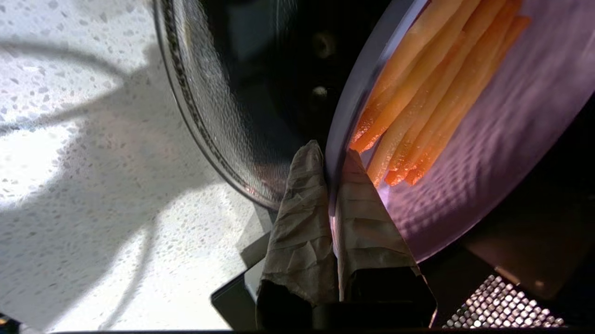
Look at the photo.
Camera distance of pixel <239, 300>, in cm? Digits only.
31.7
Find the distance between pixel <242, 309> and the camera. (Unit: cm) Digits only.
31.6
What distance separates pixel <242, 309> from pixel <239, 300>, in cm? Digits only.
1.0
